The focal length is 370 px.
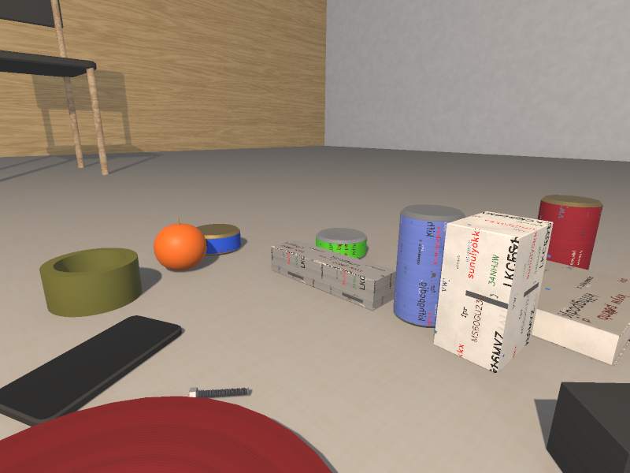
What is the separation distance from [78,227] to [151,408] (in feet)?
2.18

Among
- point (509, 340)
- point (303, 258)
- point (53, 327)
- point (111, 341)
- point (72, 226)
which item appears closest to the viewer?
point (509, 340)

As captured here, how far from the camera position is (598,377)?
0.32m

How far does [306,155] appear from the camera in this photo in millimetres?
2911

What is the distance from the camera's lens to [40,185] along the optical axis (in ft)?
4.34

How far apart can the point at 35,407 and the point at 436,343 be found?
0.33m

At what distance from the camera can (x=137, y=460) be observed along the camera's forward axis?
0.23 metres

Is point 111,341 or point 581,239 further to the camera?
point 581,239

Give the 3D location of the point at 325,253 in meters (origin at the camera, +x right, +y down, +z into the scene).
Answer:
(0.015, 0.023, 0.512)

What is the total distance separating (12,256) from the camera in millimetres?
602

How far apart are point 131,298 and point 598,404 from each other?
44.9 cm

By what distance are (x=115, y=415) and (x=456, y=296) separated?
0.28m

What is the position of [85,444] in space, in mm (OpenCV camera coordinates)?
(-143, 129, 232)

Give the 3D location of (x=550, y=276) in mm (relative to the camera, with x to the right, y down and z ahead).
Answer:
(287, 48, 452)

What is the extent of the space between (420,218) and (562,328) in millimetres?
173

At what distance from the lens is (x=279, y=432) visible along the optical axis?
23.5 cm

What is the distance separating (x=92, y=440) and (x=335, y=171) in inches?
66.68

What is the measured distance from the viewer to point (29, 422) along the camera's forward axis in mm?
259

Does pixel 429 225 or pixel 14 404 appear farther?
pixel 429 225

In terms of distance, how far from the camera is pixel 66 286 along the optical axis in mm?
402

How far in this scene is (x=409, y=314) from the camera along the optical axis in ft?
1.30

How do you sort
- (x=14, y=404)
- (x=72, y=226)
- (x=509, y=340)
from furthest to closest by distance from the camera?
(x=72, y=226) > (x=509, y=340) > (x=14, y=404)

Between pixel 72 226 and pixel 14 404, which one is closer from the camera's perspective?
pixel 14 404
